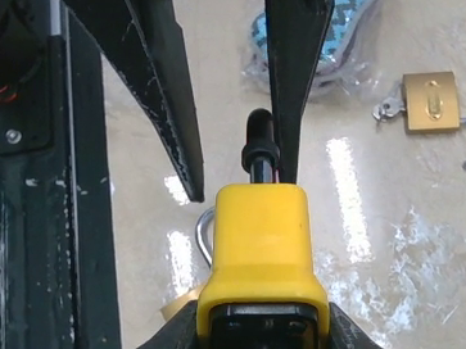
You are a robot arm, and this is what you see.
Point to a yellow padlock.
x=258, y=257
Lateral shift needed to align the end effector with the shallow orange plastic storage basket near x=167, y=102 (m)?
Not visible
